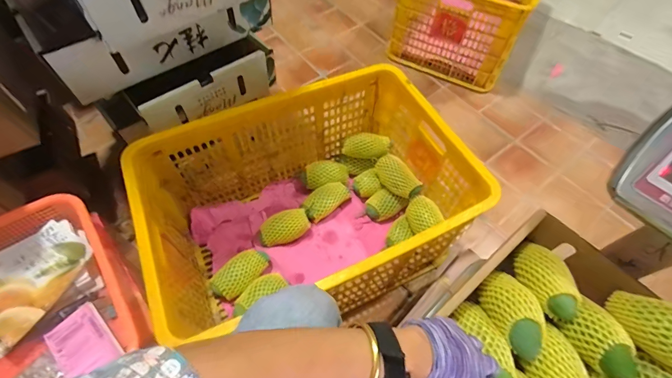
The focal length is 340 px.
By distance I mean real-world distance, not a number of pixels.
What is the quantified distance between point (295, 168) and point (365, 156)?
0.20 m

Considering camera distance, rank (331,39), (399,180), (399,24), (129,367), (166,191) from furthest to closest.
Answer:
(331,39)
(399,24)
(399,180)
(166,191)
(129,367)

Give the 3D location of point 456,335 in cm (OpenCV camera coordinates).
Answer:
(12.1, 14.6, 34.1)

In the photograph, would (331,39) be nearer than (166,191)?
No

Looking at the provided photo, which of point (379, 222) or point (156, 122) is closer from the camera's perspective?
point (156, 122)

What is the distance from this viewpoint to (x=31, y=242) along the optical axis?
62.1 centimetres

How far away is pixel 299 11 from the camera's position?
4.372 ft

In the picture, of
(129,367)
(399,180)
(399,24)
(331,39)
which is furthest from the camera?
(331,39)

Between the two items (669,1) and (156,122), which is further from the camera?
(669,1)

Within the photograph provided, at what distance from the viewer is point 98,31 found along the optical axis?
507 millimetres

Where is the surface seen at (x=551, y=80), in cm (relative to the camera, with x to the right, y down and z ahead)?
(79.6, -39.8, 125.6)

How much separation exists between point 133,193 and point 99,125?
2.163ft

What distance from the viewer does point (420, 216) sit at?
79.6 cm

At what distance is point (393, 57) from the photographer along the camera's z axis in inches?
50.06

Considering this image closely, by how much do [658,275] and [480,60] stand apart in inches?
31.01

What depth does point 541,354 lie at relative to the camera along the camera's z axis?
1.367 ft

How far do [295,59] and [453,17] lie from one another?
546 mm

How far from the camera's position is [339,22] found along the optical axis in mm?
1368

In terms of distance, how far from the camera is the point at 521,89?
1.22 meters

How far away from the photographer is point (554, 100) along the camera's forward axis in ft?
3.95

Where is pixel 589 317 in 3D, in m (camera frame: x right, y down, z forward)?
(0.318, 0.161, 0.427)

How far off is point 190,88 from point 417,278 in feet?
2.20

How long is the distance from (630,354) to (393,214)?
53.4 cm
